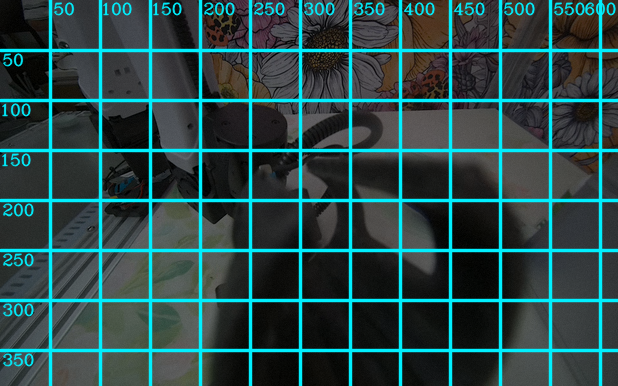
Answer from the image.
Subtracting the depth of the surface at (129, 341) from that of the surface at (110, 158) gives 248mm.
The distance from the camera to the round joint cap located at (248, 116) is 187mm.
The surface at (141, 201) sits 352mm from the camera.
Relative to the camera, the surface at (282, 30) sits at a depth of 502mm.
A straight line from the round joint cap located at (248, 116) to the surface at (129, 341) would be 242mm long.
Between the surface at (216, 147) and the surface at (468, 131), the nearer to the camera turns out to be the surface at (216, 147).
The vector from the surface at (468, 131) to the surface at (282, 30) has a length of 473mm.
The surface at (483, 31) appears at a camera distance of 477mm.
